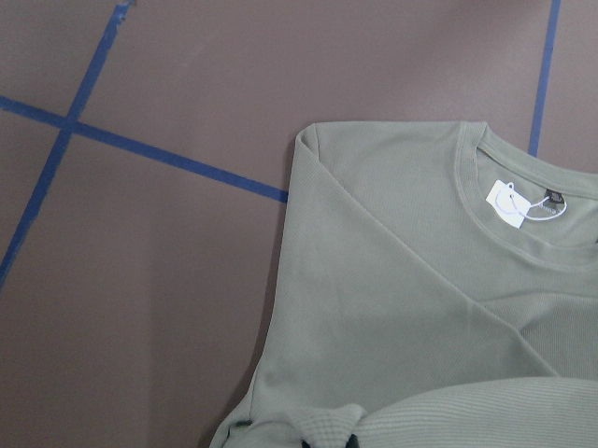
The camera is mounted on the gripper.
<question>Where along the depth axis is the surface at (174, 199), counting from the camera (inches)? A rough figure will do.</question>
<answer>It's about 14 inches away.</answer>
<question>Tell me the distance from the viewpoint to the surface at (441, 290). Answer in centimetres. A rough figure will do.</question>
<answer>Estimated at 38 centimetres.</answer>
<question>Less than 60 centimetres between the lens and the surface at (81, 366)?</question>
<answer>yes</answer>
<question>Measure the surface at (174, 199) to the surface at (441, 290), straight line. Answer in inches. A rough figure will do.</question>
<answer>Around 9 inches.</answer>
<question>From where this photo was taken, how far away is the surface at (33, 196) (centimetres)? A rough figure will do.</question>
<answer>Roughly 33 centimetres.</answer>
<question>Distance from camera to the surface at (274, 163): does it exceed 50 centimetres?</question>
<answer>no</answer>
